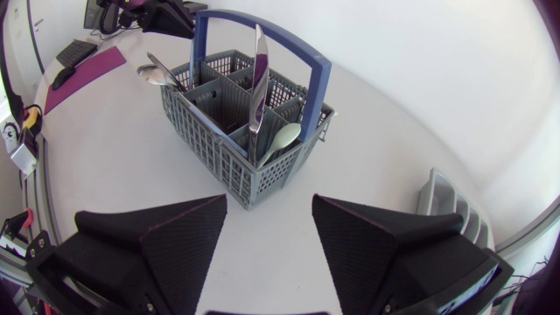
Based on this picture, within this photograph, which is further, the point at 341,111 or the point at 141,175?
the point at 341,111

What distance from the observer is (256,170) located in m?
0.197

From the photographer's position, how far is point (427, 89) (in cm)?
46.7

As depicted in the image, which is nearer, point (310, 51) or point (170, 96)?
point (310, 51)

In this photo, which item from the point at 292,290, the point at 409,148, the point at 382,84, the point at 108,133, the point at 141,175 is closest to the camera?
the point at 292,290

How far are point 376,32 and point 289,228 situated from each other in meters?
0.610

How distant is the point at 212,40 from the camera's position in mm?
613

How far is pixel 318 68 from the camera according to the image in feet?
0.519

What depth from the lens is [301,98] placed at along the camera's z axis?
0.283m

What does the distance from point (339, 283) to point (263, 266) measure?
0.187 metres

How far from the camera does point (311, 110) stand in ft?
0.617

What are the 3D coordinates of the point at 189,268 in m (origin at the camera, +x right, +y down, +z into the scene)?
(-0.031, 0.046, 0.061)

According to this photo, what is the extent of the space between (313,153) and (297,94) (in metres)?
0.124

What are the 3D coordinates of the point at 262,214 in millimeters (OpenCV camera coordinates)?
(-13, 97, 274)

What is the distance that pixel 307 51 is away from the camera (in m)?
0.157

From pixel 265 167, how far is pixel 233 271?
14.6 centimetres

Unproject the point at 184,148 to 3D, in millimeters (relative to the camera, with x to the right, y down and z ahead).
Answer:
(-152, 1, 321)

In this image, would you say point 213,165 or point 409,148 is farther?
point 409,148

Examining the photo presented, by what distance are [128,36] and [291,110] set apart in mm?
886

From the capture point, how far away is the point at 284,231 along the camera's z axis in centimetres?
26.4

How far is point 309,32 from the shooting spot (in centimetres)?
64.7

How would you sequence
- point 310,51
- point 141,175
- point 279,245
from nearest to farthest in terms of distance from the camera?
point 310,51 < point 279,245 < point 141,175

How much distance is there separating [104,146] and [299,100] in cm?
37.3
